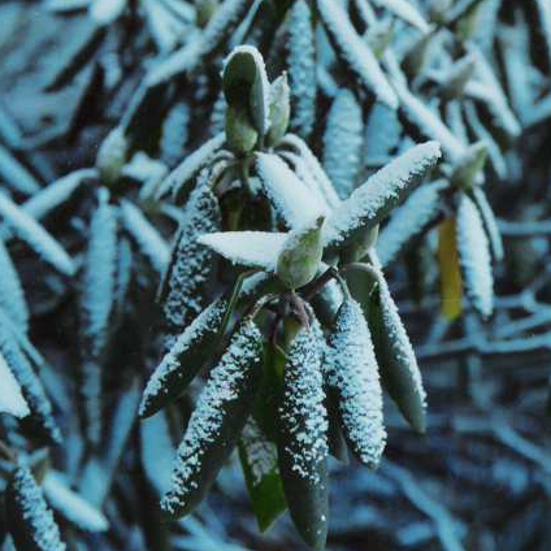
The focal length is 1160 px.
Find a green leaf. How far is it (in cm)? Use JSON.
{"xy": [264, 446], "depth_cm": 53.5}
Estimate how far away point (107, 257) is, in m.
0.68
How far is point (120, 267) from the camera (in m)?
0.69
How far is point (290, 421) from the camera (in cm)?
45.6
